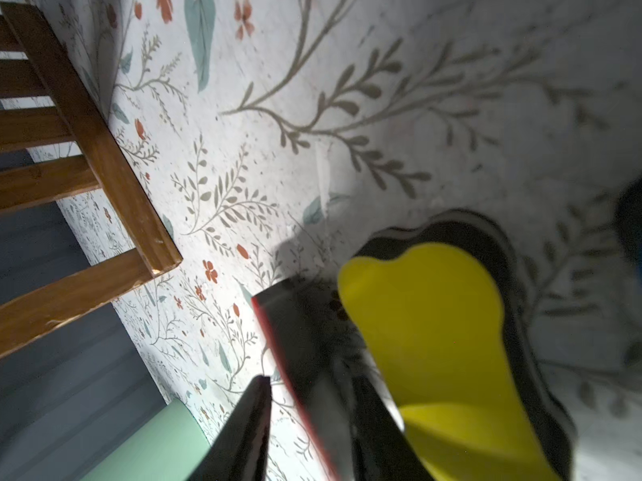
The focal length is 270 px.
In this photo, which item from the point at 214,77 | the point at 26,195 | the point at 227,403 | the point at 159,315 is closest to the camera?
the point at 214,77

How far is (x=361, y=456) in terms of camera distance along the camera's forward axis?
0.276 feet

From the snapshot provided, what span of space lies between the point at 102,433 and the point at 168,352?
306mm

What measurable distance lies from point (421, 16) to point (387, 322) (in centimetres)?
6.8

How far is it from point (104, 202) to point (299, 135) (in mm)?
288

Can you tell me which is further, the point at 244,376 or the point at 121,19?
the point at 244,376

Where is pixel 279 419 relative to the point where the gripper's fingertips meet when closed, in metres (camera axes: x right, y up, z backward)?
(-0.028, -0.071, -0.100)

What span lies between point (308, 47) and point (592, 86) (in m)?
0.066

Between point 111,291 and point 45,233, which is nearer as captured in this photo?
point 111,291

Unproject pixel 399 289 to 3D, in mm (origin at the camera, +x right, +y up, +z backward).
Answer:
(19, -11, -67)

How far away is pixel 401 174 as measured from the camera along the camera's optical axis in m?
0.076

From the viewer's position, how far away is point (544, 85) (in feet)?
0.175

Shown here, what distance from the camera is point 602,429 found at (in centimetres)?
6.9

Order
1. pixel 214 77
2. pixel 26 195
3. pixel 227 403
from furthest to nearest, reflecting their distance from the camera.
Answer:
1. pixel 227 403
2. pixel 26 195
3. pixel 214 77

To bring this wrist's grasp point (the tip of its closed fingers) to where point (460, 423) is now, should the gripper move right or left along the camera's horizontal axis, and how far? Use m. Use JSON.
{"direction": "right", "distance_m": 0.038}

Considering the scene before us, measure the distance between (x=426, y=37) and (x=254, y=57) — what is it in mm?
58

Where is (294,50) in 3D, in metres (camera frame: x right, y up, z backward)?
(-0.008, 0.055, -0.082)

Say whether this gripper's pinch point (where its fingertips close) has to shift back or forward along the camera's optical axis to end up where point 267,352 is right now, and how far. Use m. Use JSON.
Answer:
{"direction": "forward", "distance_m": 0.072}

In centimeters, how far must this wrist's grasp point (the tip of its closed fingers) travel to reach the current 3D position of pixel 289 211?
6.3

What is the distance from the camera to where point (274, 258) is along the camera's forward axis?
5.03 inches

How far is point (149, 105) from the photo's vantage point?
0.147 metres

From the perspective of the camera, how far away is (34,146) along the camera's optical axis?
0.179m

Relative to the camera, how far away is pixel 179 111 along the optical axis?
0.132 metres

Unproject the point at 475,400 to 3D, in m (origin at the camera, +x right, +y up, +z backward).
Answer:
(0.036, -0.035, -0.065)

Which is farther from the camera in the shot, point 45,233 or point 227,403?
point 45,233

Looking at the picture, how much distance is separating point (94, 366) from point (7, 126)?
0.483m

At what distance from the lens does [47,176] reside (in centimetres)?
17.3
